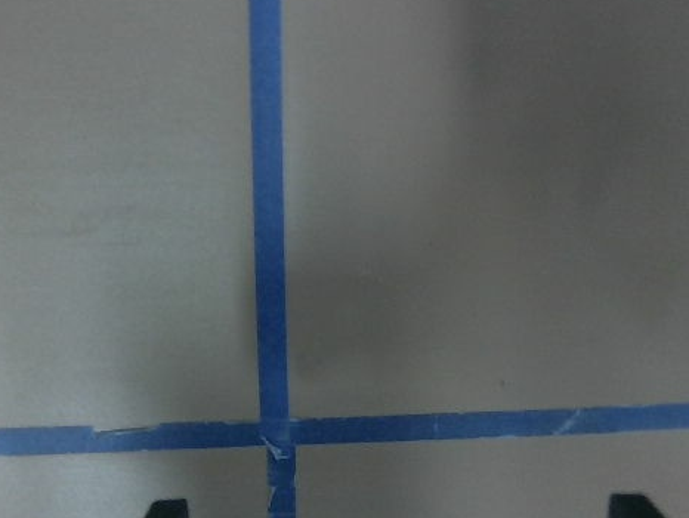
Need depth of the spot at x=382, y=231 from the camera.
230 millimetres
how far is it the spot at x=216, y=247 to the spot at x=546, y=455
139 millimetres
The spot at x=216, y=247 is how far from the camera?
227 millimetres
What's the camera depth reading for the spot at x=105, y=332?
229 millimetres
